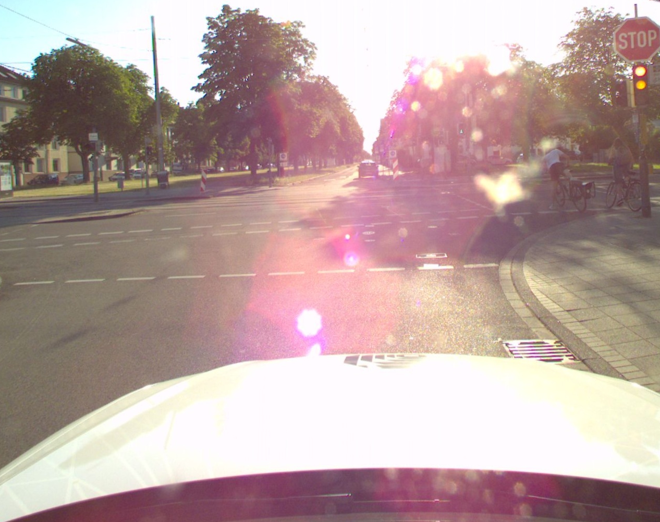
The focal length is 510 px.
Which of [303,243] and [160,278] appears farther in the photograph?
[303,243]

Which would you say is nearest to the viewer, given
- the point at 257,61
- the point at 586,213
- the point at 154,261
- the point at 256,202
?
the point at 154,261

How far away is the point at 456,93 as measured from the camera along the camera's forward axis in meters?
30.7

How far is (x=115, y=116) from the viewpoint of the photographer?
58.9 meters

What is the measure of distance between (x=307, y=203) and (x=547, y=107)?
68.9 feet

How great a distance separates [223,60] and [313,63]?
14090 mm

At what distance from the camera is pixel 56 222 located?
1560cm

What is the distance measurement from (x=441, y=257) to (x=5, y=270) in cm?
688

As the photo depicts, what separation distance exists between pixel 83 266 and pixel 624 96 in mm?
33590

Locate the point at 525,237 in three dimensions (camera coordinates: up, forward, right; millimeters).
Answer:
(426, 9264, 3679)

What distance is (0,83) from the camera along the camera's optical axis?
6591 cm

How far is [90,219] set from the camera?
15.8 m

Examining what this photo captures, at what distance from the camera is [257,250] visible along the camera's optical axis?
30.3ft

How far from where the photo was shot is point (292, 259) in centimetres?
829

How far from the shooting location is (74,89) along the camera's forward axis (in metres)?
60.0

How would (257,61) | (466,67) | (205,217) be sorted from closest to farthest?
1. (205,217)
2. (466,67)
3. (257,61)

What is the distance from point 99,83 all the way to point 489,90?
150 feet

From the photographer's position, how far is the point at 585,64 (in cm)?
3178

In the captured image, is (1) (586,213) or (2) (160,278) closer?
(2) (160,278)

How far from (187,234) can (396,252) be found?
5499 mm

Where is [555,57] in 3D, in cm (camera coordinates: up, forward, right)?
(1476, 3429, 1687)

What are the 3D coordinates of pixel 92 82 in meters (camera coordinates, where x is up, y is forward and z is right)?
(20.17, 57.71, -26.90)

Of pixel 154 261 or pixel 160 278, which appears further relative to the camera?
pixel 154 261
